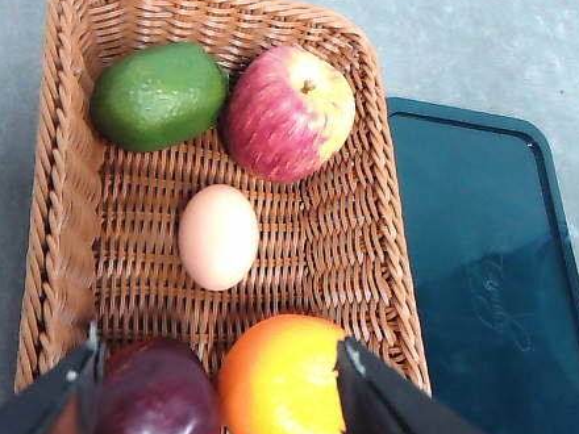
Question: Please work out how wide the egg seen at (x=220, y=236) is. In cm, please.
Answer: My estimate is 4.2 cm.

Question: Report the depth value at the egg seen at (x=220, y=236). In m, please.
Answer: It's about 0.312 m away.

